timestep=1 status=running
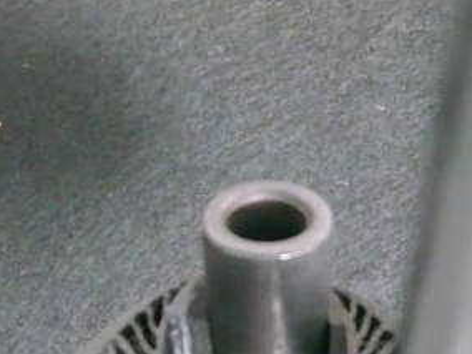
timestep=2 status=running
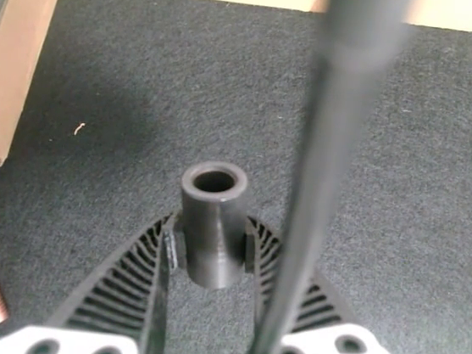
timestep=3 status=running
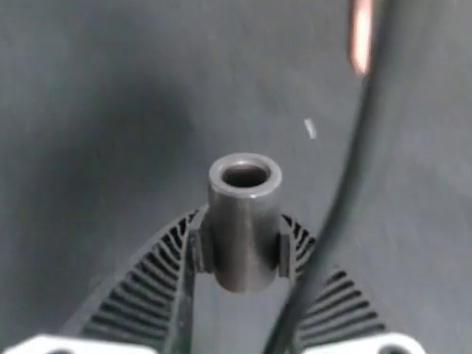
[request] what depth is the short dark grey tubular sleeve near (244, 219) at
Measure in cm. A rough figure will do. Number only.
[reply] 11
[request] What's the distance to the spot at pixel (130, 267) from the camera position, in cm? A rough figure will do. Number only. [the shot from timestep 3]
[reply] 10
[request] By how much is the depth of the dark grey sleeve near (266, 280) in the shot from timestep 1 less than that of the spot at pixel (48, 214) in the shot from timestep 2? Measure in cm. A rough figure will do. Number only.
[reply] 8
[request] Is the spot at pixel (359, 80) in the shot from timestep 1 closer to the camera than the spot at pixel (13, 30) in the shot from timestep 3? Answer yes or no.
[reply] yes
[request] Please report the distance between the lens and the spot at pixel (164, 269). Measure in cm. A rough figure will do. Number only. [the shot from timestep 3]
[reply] 11
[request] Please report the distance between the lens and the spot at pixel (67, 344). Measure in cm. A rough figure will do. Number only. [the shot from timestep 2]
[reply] 7
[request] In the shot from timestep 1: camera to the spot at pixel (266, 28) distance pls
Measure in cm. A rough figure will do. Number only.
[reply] 21
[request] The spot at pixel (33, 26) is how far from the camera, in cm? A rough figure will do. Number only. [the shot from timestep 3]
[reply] 26
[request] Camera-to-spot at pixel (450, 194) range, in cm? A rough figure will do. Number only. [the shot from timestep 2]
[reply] 20
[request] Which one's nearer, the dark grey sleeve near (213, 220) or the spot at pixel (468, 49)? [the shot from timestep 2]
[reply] dark grey sleeve near (213, 220)
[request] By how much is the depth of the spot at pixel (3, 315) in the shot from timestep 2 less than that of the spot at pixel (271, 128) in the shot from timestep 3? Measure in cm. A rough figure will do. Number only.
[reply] 6
